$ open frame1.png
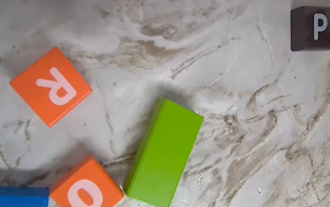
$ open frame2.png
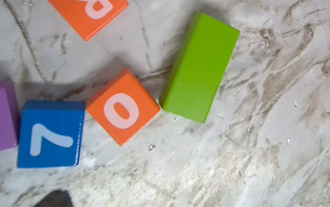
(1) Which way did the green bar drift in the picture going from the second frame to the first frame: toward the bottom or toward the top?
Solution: Toward the bottom.
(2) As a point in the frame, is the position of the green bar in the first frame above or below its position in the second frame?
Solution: Below.
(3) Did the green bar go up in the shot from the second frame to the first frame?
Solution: No.
